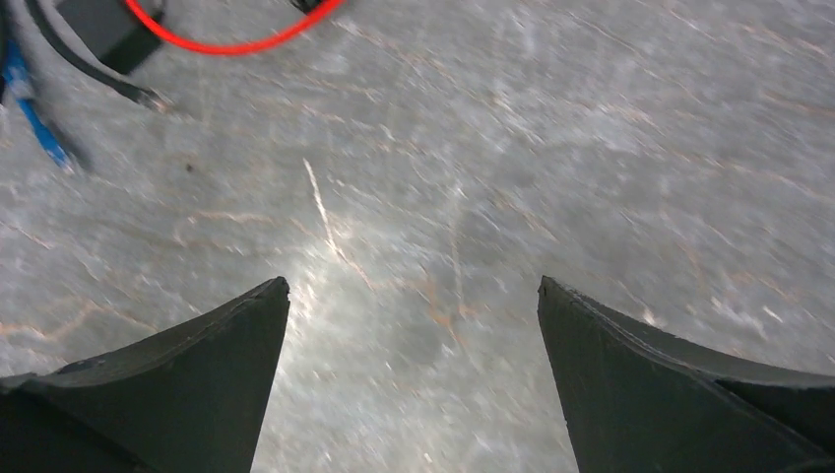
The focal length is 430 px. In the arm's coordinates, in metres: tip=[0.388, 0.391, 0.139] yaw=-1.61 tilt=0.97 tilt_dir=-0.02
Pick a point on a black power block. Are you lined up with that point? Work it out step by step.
Black power block: at (120, 41)
Going straight down, the gripper lands at: (422, 281)
Error right in the picture ≈ -0.188 m
Error up in the picture ≈ 0.151 m
Picture right, in the arm's axes = (cos(yaw), sin(yaw)) = (cos(-1.61), sin(-1.61)) = (-0.039, -0.999)
Picture up, in the arm's axes = (-sin(yaw), cos(yaw)) = (0.999, -0.039)
Move = error right · picture right + error up · picture up = -0.188 · (-0.039, -0.999) + 0.151 · (0.999, -0.039) = (0.158, 0.182) m
New position = tip + move = (0.388, 0.391) + (0.158, 0.182) = (0.546, 0.573) m
Length of the move = √(0.158² + 0.182²) = 0.241 m
Lined up (within 0.02 m)? 0.241 ≥ 0.02, so no
